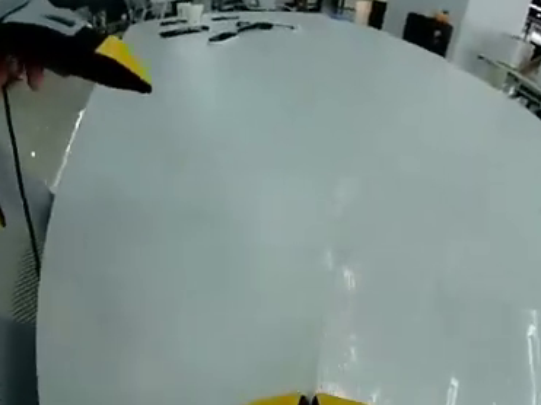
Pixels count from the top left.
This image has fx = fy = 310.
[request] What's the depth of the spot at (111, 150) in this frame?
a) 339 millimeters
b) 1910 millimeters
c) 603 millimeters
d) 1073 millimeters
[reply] a) 339 millimeters
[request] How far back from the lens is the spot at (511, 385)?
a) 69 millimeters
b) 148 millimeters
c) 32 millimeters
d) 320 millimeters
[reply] b) 148 millimeters
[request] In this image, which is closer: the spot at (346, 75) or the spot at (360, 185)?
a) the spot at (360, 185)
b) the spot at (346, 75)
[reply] a) the spot at (360, 185)
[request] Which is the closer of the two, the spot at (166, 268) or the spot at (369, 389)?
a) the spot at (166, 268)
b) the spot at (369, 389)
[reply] b) the spot at (369, 389)
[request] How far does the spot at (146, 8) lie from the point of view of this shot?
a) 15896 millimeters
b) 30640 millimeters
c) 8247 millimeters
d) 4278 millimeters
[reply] d) 4278 millimeters
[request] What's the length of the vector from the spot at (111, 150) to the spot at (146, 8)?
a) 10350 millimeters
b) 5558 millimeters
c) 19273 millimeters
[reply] b) 5558 millimeters
